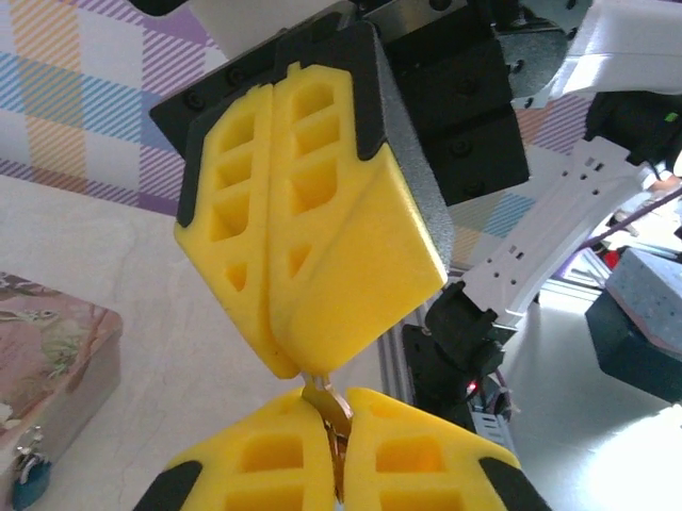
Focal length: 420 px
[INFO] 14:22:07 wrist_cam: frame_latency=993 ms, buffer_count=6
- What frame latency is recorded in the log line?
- The recorded frame latency is 993 ms.
- what is distance between point <385, 325> and the light padlock @ <26, 479>
(in millimeters)
- About 347 millimetres.
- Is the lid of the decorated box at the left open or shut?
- Shut
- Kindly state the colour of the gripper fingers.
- Yellow
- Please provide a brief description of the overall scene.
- Two robotic grippers with yellow fingers meet above a pale surface, with a small metallic object between their tips. A decorated box with a padlock stands at the left, and a checked fabric lies at the top. White and black robot arm parts and a bluish box are visible towards the right.
